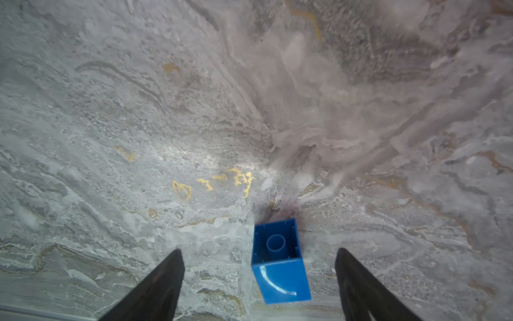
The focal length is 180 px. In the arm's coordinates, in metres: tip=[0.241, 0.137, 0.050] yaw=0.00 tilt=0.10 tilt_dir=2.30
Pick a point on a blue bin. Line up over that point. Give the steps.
Blue bin: at (276, 260)
Going straight down, the gripper lands at: (259, 207)
Error right in the image ≈ 0.012 m
Error up in the image ≈ -0.012 m
Image right, in the arm's axes = (cos(yaw), sin(yaw)) = (cos(0.00), sin(0.00)) = (1.000, 0.000)
Image up, in the arm's axes = (-sin(yaw), cos(yaw)) = (0.000, 1.000)
Move = error right * image right + error up * image up = 0.012 * (1.000, 0.000) + (-0.012) * (0.000, 1.000) = (0.012, -0.012) m
Goal = tip + move = (0.241, 0.137) + (0.012, -0.012) = (0.253, 0.125) m
Distance to move = sqrt(0.012^2 + (-0.012)^2) = 0.017 m
Lined up to begin with (within 0.02 m)? 0.017 < 0.02, so yes
